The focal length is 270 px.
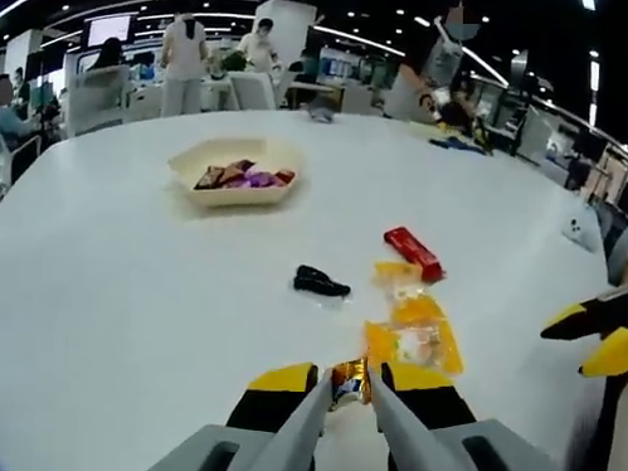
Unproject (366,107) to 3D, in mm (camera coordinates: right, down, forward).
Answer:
(922, -2358, 4451)

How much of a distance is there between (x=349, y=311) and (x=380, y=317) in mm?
27

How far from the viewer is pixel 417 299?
0.690ft

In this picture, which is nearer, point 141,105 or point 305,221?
point 305,221

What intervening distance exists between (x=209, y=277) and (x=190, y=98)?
224.9 centimetres

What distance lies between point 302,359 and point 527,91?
6.912ft

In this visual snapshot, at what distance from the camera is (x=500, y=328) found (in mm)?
207

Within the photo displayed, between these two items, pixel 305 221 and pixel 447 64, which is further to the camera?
pixel 447 64

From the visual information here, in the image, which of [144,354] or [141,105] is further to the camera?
[141,105]

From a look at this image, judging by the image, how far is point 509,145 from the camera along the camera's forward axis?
141.8cm

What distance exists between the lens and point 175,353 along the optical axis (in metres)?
0.160

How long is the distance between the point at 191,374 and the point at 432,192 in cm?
48.2

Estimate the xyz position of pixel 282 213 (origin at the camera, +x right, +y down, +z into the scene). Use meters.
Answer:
(-0.039, -0.027, 0.331)

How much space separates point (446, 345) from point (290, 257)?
165 mm

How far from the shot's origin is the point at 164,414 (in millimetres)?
120

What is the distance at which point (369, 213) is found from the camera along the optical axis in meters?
0.361

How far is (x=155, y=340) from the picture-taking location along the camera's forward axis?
0.163m

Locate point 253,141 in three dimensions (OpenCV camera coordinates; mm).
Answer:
(-111, -166, 450)

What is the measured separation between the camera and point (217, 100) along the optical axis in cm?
283.2

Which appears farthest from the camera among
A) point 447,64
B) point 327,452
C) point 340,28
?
point 340,28

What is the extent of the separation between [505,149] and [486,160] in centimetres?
85.0

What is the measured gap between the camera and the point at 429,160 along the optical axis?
674mm

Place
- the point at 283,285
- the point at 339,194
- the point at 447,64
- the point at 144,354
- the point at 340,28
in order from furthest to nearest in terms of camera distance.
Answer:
the point at 340,28 > the point at 447,64 > the point at 339,194 > the point at 283,285 > the point at 144,354
